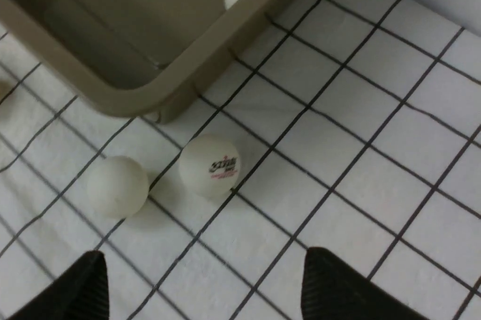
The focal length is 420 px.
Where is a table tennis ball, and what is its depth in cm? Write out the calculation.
Pixel: (209, 160)
Edges: (181, 154), (237, 177)
Size in the image = √((237 - 181)² + (177 - 154)²) = 61 px
True size ≈ 3.8 cm
Depth = focal length · true size / size in the image = 420 · 3.8 / 61 = 26.2 cm
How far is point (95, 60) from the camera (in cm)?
33.5
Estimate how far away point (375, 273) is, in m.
0.253
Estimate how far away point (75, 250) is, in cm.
28.6
